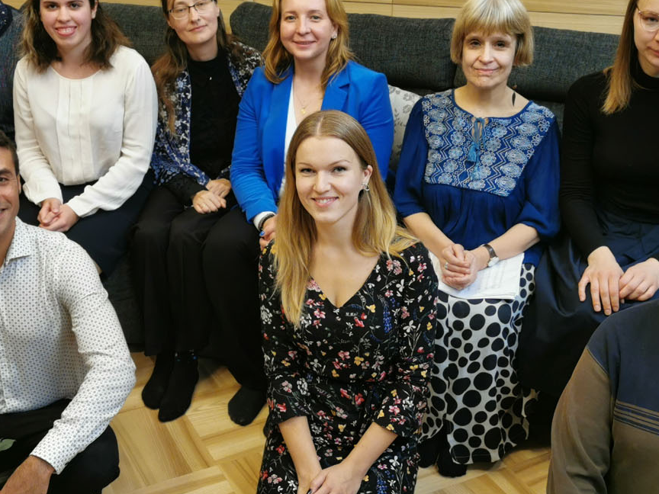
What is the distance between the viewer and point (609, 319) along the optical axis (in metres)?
1.60

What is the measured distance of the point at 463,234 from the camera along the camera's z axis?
2450 millimetres

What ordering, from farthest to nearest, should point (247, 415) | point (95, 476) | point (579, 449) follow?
point (247, 415) > point (95, 476) > point (579, 449)

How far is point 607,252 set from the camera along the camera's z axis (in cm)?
226

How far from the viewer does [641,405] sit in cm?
156

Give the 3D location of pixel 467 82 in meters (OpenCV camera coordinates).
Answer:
(0.43, -0.52, 2.76)

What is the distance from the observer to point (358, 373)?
6.70ft

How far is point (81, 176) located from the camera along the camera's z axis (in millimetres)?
2724

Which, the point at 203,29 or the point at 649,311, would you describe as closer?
the point at 649,311

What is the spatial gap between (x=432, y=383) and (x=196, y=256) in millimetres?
768

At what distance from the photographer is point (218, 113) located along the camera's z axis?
2.83 meters

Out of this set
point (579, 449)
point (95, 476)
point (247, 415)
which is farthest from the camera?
point (247, 415)

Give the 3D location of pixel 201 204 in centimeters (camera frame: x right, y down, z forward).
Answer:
(-39, -13, 269)

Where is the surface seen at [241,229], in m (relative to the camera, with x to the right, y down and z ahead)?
(-0.26, -0.05, 2.56)

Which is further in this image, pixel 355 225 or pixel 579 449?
pixel 355 225

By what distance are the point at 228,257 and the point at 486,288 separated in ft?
2.38

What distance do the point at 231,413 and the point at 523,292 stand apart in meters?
0.90

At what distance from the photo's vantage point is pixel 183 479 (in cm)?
234

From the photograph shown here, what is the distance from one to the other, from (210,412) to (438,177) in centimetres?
95

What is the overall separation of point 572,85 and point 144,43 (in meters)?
1.60

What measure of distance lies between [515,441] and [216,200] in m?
1.11

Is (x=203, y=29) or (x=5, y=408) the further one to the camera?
(x=203, y=29)

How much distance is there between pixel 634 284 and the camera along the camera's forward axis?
2.16 metres
